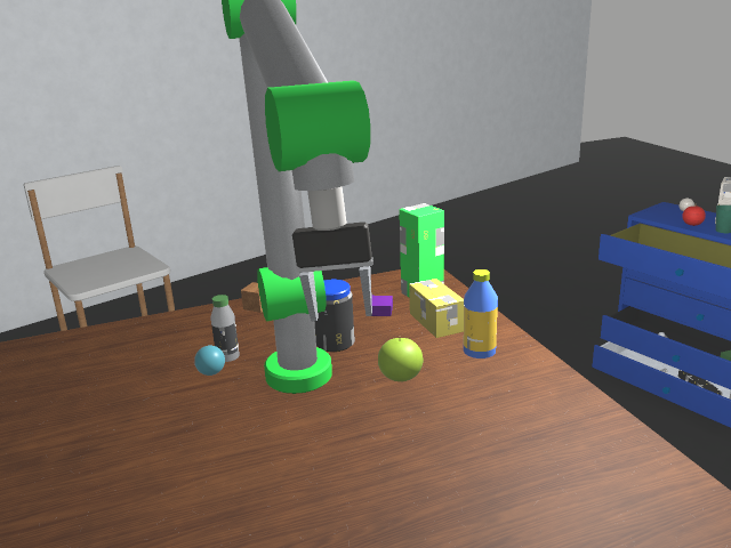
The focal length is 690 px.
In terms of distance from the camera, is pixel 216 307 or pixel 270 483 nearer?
pixel 270 483

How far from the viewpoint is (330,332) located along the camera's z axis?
53.45 inches

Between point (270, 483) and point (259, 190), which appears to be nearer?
point (270, 483)

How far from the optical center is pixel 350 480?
3.351 ft

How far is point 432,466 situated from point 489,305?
364 millimetres

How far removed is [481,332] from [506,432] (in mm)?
244

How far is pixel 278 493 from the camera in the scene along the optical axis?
39.39 inches

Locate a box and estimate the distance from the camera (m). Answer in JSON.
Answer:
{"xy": [436, 307], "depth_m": 1.389}

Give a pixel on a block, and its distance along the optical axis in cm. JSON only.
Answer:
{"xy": [382, 305], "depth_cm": 151.1}

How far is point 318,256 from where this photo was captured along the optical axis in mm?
842

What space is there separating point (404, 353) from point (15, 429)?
26.83 inches

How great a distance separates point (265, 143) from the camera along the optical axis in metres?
1.13

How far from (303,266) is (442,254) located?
0.76 metres

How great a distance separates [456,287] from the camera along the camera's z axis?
1649 millimetres

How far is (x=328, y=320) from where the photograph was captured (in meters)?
1.35

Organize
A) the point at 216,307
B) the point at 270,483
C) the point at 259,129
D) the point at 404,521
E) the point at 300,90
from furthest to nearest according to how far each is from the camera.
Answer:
1. the point at 216,307
2. the point at 259,129
3. the point at 270,483
4. the point at 404,521
5. the point at 300,90

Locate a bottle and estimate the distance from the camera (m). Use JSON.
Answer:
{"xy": [480, 317], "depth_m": 1.299}

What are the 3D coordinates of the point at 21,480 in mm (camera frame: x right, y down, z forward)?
(-526, 315, 1054)

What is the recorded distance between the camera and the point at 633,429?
110.5cm

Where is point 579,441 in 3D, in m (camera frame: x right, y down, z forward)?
(0.337, 0.263, 1.084)

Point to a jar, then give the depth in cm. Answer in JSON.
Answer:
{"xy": [336, 317], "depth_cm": 134.6}
